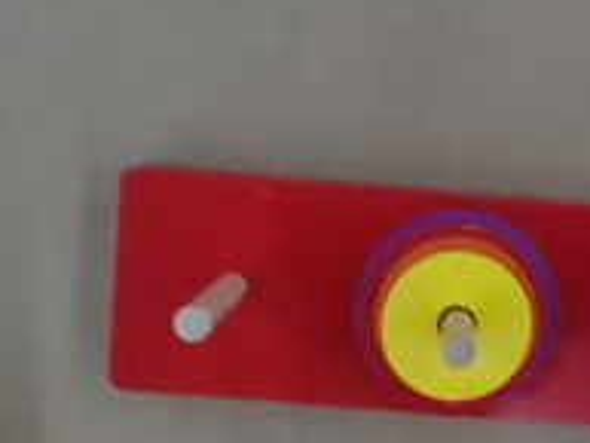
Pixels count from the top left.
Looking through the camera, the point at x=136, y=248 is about 36.9 centimetres away.
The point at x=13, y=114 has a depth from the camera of 38.0 centimetres.
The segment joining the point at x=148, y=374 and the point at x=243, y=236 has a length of 4.5 centimetres.
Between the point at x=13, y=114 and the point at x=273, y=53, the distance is 7.1 centimetres.
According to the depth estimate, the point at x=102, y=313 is 38.3 centimetres from the camera.
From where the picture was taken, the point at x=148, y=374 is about 37.4 centimetres away.
